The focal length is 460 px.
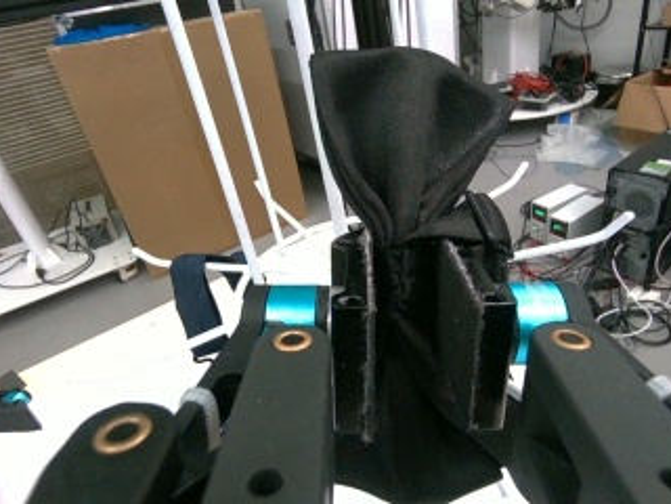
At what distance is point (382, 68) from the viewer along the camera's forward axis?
0.294ft

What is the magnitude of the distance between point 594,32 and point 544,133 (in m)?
0.86

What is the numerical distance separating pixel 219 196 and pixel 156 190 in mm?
252

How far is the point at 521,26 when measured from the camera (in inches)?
96.82

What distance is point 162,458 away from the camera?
5.2 centimetres

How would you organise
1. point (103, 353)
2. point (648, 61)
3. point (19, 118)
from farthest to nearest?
point (648, 61), point (19, 118), point (103, 353)

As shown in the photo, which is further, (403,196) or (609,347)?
(403,196)

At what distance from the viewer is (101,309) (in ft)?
6.05

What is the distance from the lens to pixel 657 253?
4.229ft

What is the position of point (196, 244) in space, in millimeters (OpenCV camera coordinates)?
(-603, -32, 2009)

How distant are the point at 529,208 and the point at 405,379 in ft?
5.64

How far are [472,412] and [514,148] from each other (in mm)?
2644

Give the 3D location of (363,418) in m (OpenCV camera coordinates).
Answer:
(0.005, 0.030, 0.081)

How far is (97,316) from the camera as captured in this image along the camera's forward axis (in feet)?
5.97

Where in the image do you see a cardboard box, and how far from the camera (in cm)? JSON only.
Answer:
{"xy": [152, 116], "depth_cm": 171.2}

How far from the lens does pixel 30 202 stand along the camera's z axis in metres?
2.36

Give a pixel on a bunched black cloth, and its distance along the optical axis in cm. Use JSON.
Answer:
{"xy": [405, 116], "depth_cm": 9.0}

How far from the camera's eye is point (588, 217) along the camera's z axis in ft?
4.81

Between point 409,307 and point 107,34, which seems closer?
point 409,307
